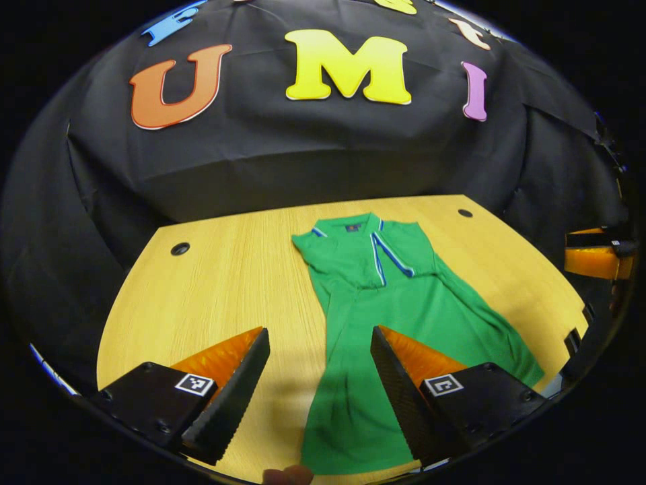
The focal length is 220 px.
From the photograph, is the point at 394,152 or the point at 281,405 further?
the point at 394,152

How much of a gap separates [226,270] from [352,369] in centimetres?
30.5

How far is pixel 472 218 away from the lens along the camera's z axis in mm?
543

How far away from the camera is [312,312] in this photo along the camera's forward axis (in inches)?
12.01

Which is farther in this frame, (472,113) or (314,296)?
(472,113)

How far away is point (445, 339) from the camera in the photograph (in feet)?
0.79

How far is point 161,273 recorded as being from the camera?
0.37 m

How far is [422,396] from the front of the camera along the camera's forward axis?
0.193ft

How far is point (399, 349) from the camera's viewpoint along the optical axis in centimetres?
10.3

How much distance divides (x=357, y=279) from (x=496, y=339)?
0.26 meters

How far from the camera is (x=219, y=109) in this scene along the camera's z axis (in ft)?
1.30

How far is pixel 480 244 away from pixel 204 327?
61.0cm

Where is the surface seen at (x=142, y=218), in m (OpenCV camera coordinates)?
(-0.569, -0.089, 0.497)

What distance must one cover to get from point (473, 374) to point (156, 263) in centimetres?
57.0

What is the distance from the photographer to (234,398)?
0.215ft

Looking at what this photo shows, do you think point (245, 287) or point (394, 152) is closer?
point (245, 287)

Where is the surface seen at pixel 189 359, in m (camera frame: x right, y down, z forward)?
(-0.072, 0.071, 0.083)
